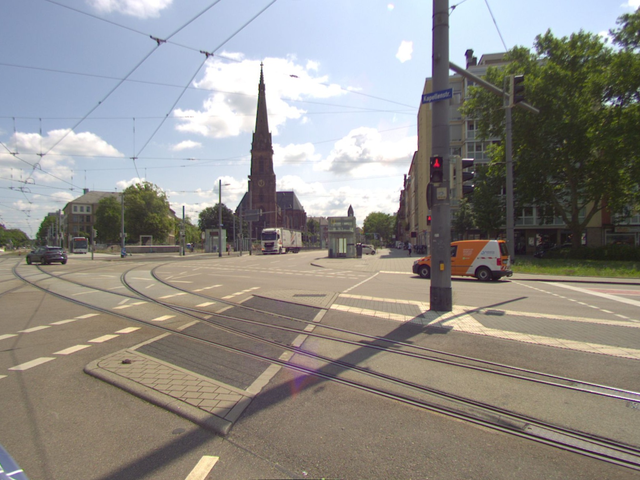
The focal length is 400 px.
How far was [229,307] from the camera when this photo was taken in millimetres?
10346

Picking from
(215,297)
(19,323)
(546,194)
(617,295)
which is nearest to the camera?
(19,323)

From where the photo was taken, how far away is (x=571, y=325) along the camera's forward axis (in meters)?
7.51

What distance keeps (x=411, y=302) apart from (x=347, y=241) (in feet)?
103

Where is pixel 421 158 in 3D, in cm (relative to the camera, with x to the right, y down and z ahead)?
(1478, -1154, 5905)

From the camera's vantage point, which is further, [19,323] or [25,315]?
[25,315]

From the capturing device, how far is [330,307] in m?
9.63

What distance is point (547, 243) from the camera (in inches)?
2011

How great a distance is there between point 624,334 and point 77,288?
54.9ft

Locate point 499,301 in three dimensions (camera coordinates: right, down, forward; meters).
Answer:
(4.88, 1.64, 11.20)

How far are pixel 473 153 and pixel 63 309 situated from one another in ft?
165

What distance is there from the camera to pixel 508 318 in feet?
27.0

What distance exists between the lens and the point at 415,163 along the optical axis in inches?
2918

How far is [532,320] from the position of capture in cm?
814

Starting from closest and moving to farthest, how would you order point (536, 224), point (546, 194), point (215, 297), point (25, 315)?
point (25, 315)
point (215, 297)
point (546, 194)
point (536, 224)

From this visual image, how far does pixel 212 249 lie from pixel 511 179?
162 ft

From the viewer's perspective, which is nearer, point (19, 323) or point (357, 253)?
point (19, 323)

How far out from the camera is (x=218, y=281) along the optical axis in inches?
699

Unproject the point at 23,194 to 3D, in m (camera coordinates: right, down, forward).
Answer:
(-21.45, -3.20, 27.73)

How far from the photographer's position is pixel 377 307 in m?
9.74

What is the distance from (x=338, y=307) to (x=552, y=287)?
36.0ft

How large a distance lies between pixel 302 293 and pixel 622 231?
5150 cm

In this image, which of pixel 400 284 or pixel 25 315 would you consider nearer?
pixel 25 315
